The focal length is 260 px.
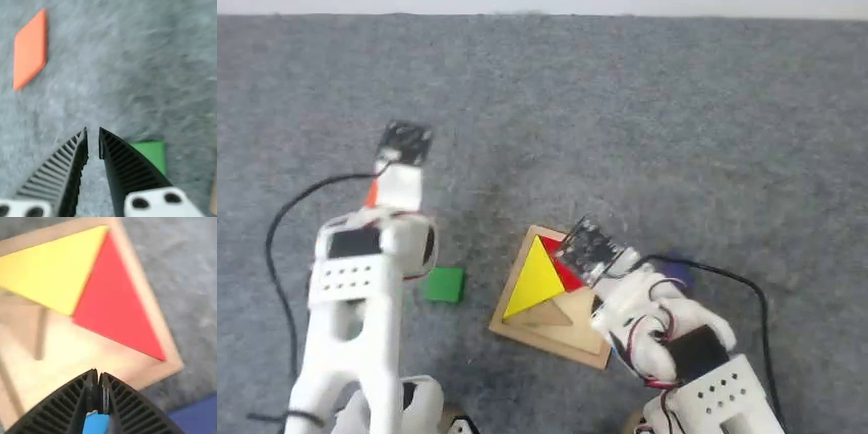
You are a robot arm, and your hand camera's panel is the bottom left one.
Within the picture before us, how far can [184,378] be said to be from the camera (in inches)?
7.57

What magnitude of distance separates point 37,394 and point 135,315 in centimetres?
8.5

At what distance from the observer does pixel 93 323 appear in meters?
0.181

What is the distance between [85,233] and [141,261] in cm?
4.5

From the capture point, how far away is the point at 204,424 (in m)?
0.182

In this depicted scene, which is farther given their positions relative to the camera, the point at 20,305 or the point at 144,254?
the point at 144,254

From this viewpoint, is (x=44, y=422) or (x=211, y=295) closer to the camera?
(x=44, y=422)

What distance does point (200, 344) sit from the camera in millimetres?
198

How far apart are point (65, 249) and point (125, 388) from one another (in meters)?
0.110

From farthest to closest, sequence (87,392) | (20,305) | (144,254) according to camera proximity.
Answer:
(144,254)
(20,305)
(87,392)

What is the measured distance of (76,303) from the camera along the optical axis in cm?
18.0

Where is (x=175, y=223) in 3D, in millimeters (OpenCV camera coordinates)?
(52, -79, 207)

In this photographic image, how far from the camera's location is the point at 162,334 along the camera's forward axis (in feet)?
0.623

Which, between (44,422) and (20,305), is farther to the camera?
(20,305)

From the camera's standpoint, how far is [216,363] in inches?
7.85

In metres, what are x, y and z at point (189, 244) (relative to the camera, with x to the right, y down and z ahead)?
(0.063, -0.063, 0.207)

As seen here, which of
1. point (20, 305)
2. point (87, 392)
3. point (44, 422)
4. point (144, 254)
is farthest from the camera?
point (144, 254)

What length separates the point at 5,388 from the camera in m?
0.169

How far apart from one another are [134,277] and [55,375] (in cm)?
8.7

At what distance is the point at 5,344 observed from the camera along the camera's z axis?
0.171m

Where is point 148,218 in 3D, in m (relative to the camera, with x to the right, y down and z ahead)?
(0.030, -0.081, 0.203)

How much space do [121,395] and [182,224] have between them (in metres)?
0.156

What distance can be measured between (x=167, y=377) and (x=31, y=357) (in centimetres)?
9.6
